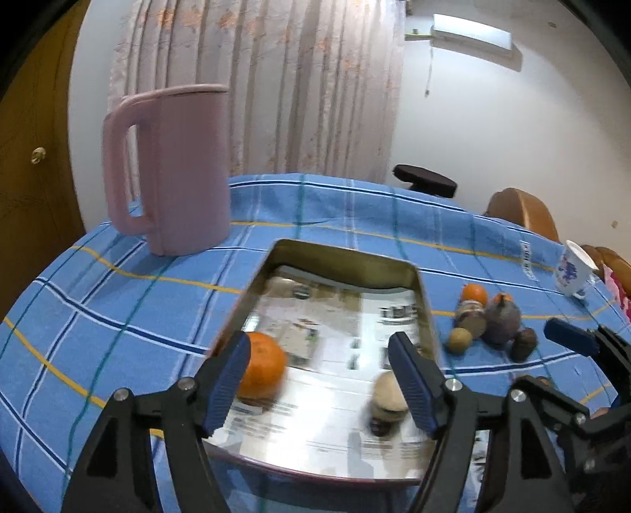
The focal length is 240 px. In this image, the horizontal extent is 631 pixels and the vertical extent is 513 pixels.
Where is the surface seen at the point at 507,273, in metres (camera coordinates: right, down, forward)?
(0.344, 0.002, 0.341)

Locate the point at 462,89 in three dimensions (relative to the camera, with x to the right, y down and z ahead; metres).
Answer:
(1.482, -1.875, 1.617)

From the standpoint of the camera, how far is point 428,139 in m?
2.097

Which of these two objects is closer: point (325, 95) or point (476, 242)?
point (476, 242)

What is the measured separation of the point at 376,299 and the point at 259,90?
1154mm

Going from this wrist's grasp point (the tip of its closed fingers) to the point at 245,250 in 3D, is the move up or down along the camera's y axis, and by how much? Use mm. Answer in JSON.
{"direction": "up", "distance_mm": 62}

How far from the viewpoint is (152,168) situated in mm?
212

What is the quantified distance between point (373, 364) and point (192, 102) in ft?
1.041

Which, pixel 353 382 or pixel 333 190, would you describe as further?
pixel 333 190

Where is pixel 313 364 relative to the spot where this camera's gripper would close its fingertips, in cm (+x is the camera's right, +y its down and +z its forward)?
(-0.3, 3.8, 5.3)

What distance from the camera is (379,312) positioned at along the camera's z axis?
23.5 centimetres

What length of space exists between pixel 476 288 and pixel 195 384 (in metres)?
0.291

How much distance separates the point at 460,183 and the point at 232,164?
7.576ft

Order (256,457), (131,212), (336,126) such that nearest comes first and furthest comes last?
(256,457) < (131,212) < (336,126)

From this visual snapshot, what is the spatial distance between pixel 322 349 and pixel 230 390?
122 millimetres

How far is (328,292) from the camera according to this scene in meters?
0.253

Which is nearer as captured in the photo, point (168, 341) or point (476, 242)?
point (168, 341)

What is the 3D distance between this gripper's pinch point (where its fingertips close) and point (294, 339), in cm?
7.7

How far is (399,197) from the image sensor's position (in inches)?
15.22

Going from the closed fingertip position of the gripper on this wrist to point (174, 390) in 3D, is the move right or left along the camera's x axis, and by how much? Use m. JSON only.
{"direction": "left", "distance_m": 0.049}

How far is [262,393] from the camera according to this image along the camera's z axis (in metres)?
0.142

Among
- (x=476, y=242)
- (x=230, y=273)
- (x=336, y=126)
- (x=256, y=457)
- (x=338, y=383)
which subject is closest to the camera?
(x=256, y=457)

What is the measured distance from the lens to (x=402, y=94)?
1.930 meters

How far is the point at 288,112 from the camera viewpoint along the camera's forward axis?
108.5 centimetres

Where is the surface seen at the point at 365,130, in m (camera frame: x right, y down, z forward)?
(0.411, -1.223, 1.814)

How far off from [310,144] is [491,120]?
205.6 centimetres

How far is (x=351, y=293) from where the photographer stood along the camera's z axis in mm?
254
